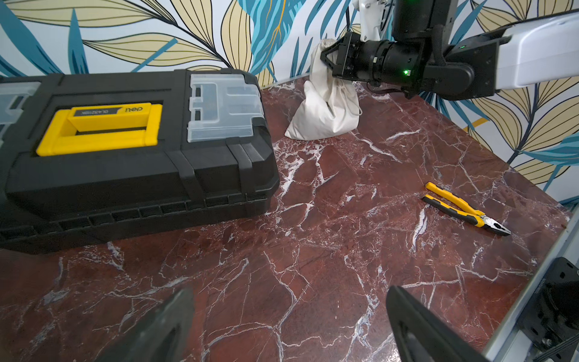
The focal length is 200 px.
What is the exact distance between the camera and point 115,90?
0.920 ft

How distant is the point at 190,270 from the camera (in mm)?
339

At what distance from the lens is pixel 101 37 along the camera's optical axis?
1.233 feet

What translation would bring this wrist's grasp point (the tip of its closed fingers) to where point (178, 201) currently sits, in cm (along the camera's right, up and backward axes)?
(-15.1, 2.3, -18.2)

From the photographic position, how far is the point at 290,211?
413 mm

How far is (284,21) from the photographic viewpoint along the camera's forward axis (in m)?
0.550

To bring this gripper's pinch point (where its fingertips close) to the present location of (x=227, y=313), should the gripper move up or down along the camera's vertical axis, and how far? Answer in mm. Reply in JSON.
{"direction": "down", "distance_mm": 143}

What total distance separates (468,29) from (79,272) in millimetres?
1009

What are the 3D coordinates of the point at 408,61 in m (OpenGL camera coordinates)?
(0.175, 0.163, -0.298)

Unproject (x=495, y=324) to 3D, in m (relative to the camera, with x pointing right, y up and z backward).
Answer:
(0.352, -0.231, -0.345)

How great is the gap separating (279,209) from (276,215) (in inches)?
0.53

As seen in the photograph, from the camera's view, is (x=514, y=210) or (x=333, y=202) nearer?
(x=333, y=202)

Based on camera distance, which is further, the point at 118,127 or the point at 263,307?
the point at 263,307

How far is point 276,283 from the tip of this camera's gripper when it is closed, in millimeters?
273

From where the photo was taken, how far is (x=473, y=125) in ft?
2.080

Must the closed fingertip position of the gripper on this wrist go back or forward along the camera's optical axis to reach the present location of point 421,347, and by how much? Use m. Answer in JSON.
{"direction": "back", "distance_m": 0.019}

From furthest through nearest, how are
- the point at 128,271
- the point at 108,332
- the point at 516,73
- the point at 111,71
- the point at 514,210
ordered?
the point at 514,210
the point at 111,71
the point at 128,271
the point at 108,332
the point at 516,73

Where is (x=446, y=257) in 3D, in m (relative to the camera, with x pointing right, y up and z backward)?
(0.310, -0.142, -0.399)

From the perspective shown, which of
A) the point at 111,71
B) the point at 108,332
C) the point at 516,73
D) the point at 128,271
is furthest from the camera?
the point at 111,71

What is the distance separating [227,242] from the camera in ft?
1.208

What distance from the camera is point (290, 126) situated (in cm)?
51.1

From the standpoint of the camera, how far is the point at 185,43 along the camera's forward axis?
0.457 meters

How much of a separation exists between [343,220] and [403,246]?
12.2 centimetres

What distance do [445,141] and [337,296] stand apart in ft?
1.700

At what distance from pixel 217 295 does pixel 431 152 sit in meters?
0.596

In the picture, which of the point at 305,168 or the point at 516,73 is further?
the point at 305,168

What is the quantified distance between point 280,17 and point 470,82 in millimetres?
474
